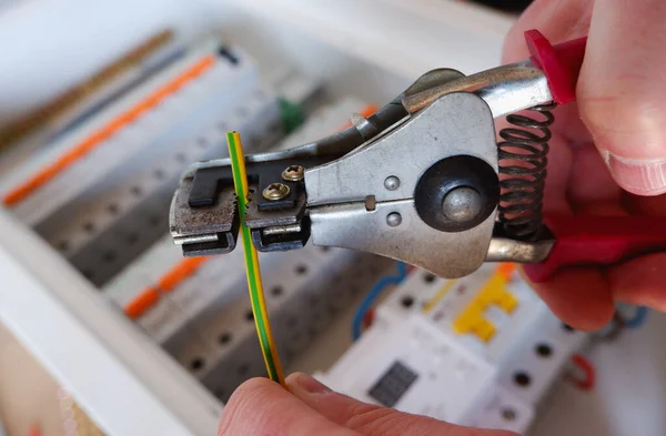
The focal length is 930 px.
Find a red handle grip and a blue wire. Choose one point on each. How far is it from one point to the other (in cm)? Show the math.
Red handle grip: at (557, 63), depth ≈ 25.1 cm
Blue wire: at (374, 296), depth ≈ 39.5 cm
Offset across the image ≈ 8.7 cm
Depth offset = 39.5 - 25.1 = 14.4 cm
Straight-line distance = sqrt(offset across the image^2 + depth offset^2) = sqrt(8.7^2 + 14.4^2) = 16.8 cm
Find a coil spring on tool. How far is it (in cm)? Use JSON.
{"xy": [524, 171], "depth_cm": 27.4}
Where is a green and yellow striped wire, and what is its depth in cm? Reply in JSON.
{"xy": [253, 259], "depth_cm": 26.2}
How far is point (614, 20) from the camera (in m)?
0.236
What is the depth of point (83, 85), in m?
0.464
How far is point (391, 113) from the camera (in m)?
0.272
